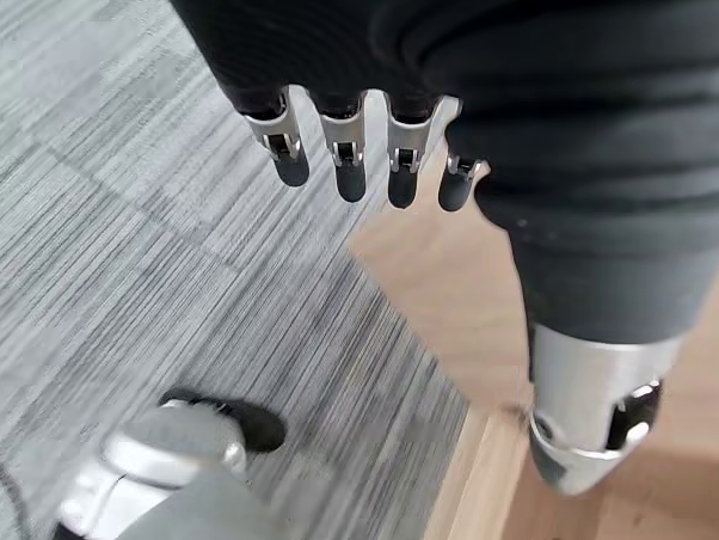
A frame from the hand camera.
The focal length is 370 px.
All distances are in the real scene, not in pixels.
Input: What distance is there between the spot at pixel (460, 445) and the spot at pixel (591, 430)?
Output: 67.5 centimetres
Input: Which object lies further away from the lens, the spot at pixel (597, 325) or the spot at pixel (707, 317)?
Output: the spot at pixel (707, 317)
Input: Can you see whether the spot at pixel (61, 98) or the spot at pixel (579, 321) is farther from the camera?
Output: the spot at pixel (61, 98)
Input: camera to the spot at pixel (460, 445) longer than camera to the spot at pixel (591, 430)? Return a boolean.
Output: true
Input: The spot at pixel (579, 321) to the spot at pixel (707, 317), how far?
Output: 34.5 centimetres
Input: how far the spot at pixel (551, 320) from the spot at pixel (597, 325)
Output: 0.7 centimetres
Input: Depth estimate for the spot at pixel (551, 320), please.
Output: 6.4 centimetres
